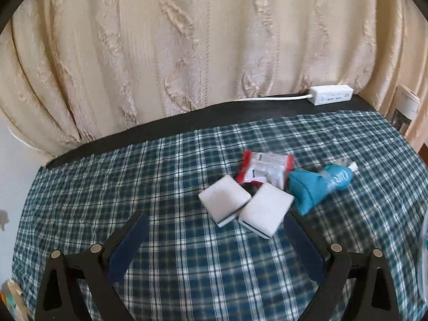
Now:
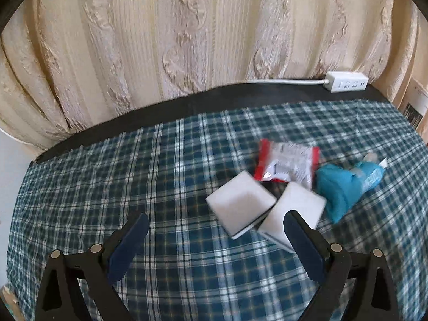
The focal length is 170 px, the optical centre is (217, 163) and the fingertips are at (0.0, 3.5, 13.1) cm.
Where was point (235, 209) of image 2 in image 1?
[220, 203]
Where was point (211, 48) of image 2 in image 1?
[205, 72]
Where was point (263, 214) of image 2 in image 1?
[241, 207]
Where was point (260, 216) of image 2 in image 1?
[239, 209]
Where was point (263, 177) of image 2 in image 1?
[244, 179]
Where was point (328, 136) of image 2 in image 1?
[306, 145]
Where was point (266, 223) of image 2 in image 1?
[243, 214]
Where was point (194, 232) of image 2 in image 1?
[189, 222]
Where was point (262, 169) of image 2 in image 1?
[243, 174]
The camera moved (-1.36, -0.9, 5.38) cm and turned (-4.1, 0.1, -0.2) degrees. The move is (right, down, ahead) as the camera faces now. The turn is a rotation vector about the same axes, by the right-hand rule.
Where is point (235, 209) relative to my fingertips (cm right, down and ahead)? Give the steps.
Same point in image 1: (220, 203)
Lens distortion: small
Corrected for the turn = (220, 203) rotated by (4.1, -0.1, 0.2) degrees = (220, 190)
Parallax in y = 190 - 209 = -19 px
Pixels from centre = 190 - 163 = 27 px
Depth = (focal length * move down - pixels from centre * move ahead) / parallax = (170 * (-0.9) - 27 * 5.38) / (-19) = (-153 - 145.26) / (-19) = -298.26 / (-19) = 15.7 cm
Right of the camera ~ 1.7 cm
Down from the camera ~ 4.4 cm
From the fingertips = (right, down, depth) - fingertips = (1.7, 4.4, 15.7) - (0.0, 3.5, 13.1) = (1.7, 0.9, 2.6) cm
Between the fingers? no
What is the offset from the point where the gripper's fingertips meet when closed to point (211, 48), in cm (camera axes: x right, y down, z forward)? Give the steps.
Same point in image 1: (205, 72)
Lens distortion: too large to triangulate
Estimated depth ~ 25.1 cm
Right of the camera ~ -1.0 cm
Down from the camera ~ -20.5 cm
From the fingertips = (right, down, depth) - fingertips = (-1.0, -20.5, 25.1) - (0.0, 3.5, 13.1) = (-1.0, -24.0, 12.0) cm
Between the fingers? no
